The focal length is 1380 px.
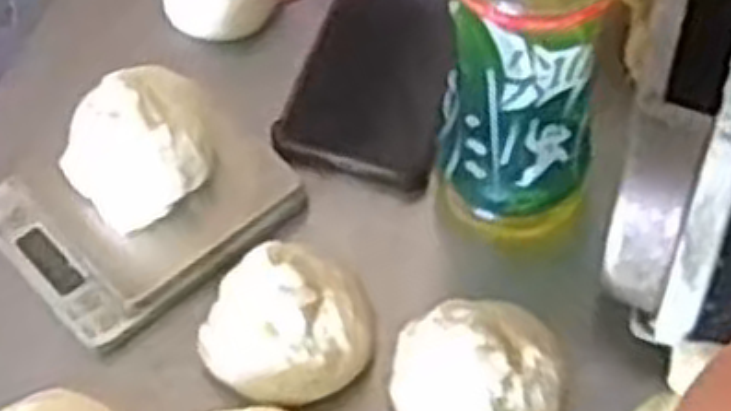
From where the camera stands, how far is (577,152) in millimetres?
607

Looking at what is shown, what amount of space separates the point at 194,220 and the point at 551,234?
0.560 ft

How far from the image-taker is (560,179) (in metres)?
0.616

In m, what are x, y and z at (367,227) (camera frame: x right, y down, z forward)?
(0.001, 0.010, 0.661)

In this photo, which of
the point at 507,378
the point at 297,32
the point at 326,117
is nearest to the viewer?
the point at 507,378

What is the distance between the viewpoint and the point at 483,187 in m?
0.623

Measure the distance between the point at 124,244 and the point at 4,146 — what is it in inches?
3.49

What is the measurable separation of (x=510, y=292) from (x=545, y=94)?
134 millimetres

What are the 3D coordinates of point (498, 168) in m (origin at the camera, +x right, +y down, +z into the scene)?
(0.058, -0.016, 0.605)

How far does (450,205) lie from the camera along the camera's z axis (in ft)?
2.131

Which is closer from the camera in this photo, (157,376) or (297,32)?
(157,376)

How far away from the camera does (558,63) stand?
1.813 ft

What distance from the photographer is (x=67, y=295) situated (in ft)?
2.042

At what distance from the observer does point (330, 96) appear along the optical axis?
879 millimetres

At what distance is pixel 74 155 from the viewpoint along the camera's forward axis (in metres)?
0.625

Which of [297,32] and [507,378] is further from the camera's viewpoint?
[297,32]

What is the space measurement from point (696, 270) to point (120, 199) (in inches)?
10.05

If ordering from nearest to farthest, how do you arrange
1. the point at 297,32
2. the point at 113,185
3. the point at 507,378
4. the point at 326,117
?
the point at 507,378
the point at 113,185
the point at 297,32
the point at 326,117

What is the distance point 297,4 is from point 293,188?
0.124 metres

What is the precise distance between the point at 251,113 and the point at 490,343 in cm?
18.9

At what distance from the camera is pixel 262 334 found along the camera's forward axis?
1.914 ft

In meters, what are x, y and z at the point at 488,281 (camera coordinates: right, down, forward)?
(0.059, 0.036, 0.668)
